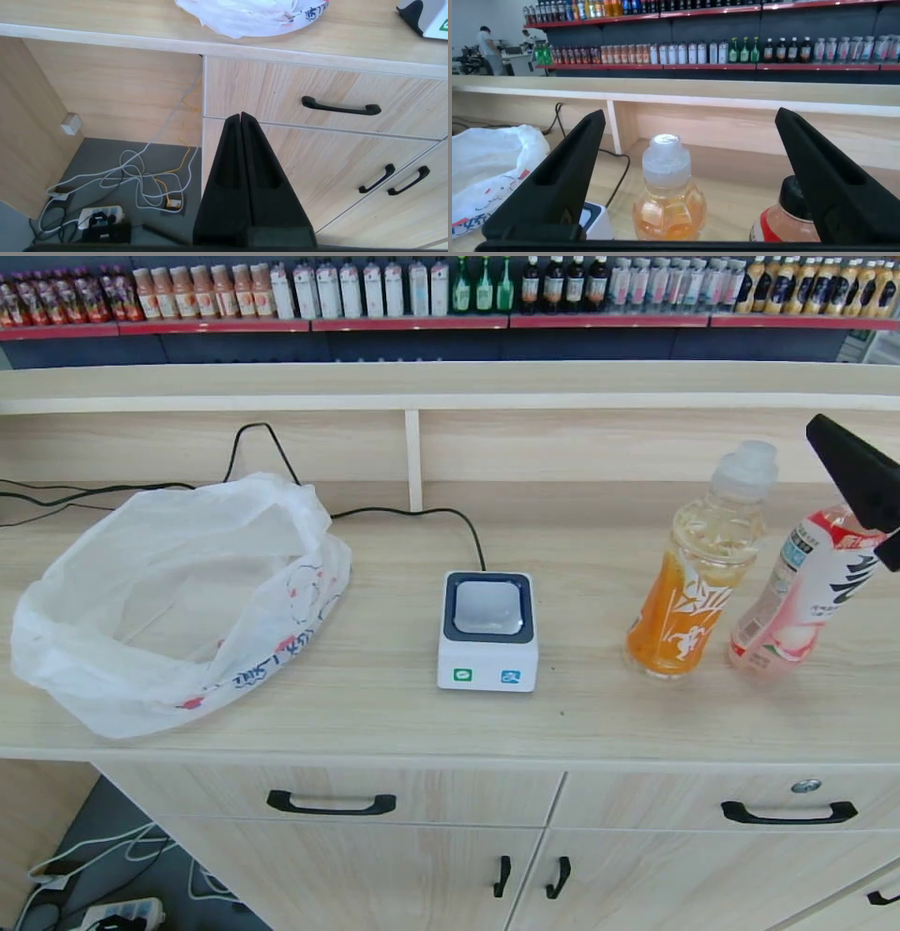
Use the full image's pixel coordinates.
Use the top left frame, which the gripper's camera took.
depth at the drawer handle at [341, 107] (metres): 0.367
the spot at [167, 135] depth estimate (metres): 1.211
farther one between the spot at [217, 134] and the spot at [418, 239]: spot at [418, 239]
